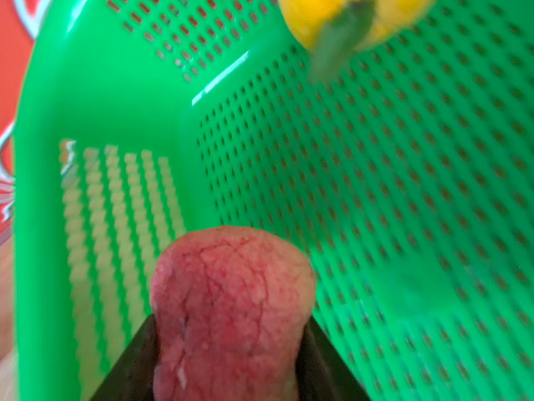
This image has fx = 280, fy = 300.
- Measure the gap from the fingertips to the green stem at (342, 33). I need it in inches.
- roughly 4.5 in
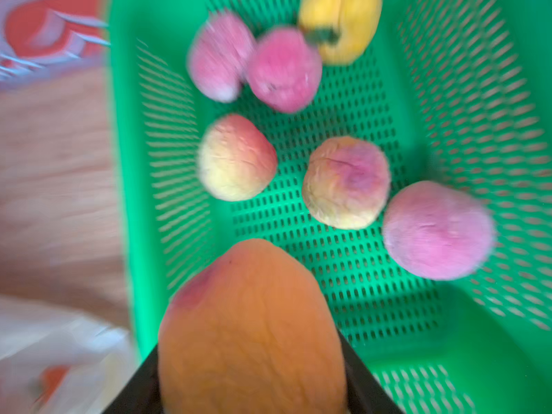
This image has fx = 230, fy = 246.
- Measure the gap from the fingertips to the green basket at (466, 322). I need it in inches.
- roughly 7.7 in
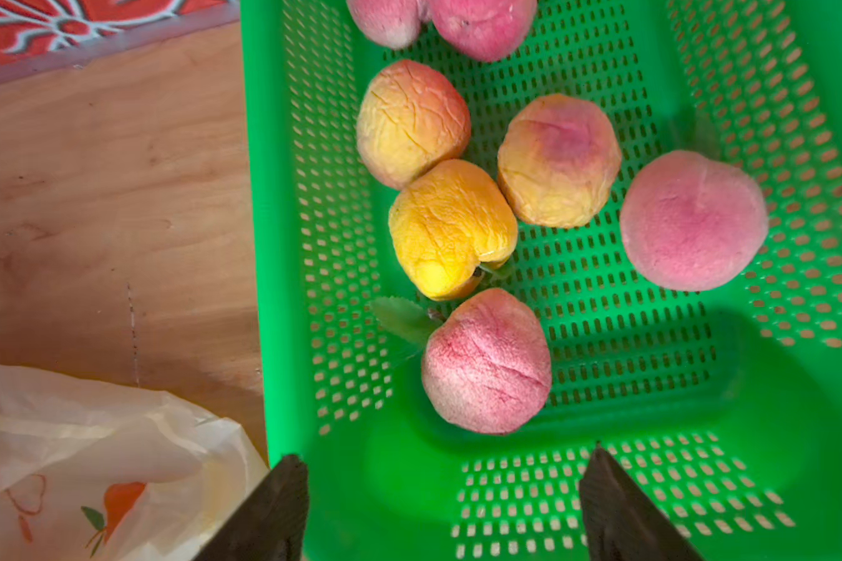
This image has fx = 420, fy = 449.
- Measure the gap from the fingertips to the pink peach. I need it in inches.
- roughly 4.0 in
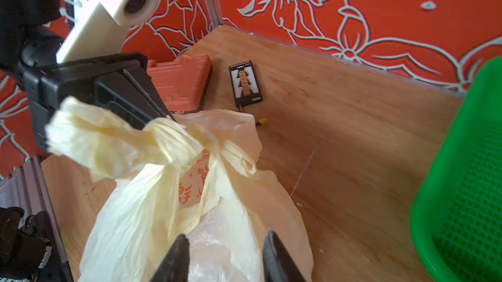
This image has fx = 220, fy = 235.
- Measure the gap from the fingertips to the knot at (174, 140). I need it in inches.
- roughly 2.5 in
